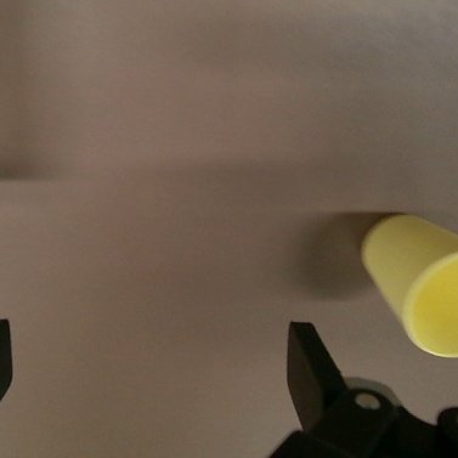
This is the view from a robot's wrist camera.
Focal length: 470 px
Would the hand remain short of the cup near x=457, y=294 following a 20 centimetres forward move along its axis?
Answer: no
The cup near x=457, y=294 is to the right of the end effector, true?
Answer: yes
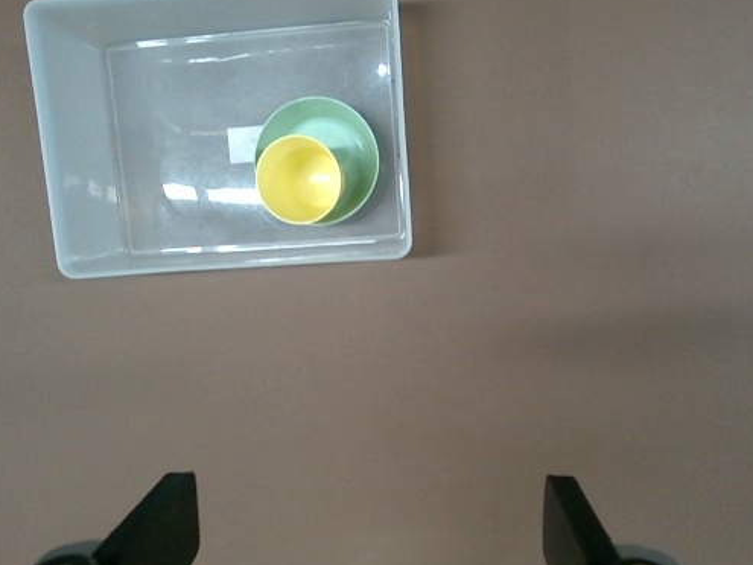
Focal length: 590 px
Would the hand remain short of the cup near x=297, y=171 following a 30 centimetres forward move along its axis?
Answer: yes
The cup near x=297, y=171 is to the right of the end effector, true?
Answer: no
